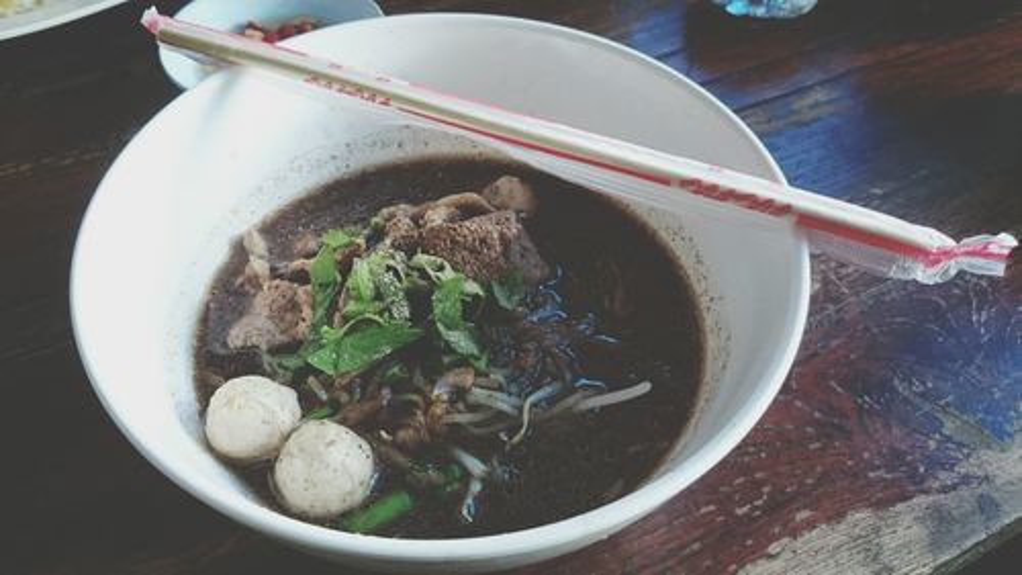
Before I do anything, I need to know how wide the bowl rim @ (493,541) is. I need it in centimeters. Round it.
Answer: My estimate is 17 cm.
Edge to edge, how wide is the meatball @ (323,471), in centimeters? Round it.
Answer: I'd estimate 3 cm.
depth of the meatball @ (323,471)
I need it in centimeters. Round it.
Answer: I'd estimate 40 cm.
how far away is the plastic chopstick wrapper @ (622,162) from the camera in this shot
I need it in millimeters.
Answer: Roughly 419 mm from the viewpoint.
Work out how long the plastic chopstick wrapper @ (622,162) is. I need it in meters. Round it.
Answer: I'd put the plastic chopstick wrapper @ (622,162) at 0.26 m.
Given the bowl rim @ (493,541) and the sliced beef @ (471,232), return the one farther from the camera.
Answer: I think the sliced beef.
